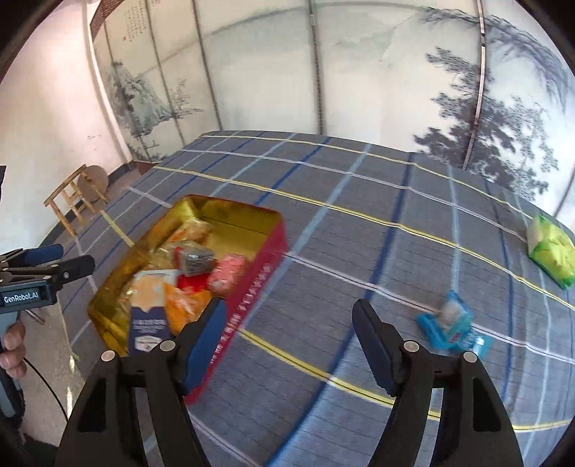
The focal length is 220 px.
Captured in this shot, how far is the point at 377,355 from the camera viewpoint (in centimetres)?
7.4

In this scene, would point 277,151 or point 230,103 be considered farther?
point 230,103

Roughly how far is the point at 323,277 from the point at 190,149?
600mm

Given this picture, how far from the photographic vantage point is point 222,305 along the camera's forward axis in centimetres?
10.3

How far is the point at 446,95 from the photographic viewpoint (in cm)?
37.4

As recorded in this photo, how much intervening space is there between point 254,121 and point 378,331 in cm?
91.0

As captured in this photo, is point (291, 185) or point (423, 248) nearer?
point (423, 248)

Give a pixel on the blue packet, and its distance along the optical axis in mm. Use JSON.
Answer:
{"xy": [447, 323], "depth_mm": 167}

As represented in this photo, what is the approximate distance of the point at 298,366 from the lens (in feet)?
0.598

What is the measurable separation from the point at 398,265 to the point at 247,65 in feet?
2.707

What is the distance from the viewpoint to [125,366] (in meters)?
0.056

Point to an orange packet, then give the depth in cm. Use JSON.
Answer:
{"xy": [183, 305], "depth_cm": 18.2}

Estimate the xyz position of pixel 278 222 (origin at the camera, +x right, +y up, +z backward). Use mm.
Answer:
(-11, 23, -241)

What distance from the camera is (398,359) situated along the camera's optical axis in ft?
0.211

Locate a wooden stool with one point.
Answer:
(72,199)

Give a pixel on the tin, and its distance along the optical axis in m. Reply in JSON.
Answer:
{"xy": [262, 280], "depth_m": 0.235}

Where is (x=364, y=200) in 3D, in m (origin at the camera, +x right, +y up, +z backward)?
(0.119, 0.067, -0.330)

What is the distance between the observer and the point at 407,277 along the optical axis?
0.753 feet

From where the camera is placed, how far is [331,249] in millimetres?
272

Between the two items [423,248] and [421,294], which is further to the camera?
[423,248]

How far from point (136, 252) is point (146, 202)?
22.6 centimetres

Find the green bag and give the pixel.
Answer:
(550, 252)
